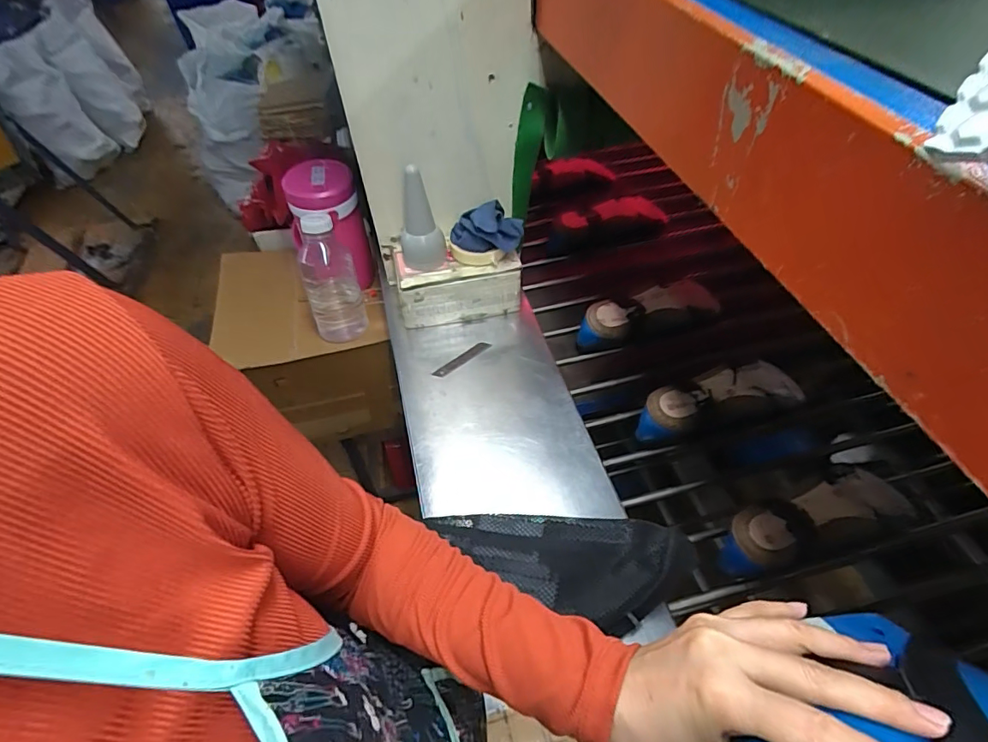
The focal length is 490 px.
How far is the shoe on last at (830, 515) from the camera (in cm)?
58.9
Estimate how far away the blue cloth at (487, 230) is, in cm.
73.5
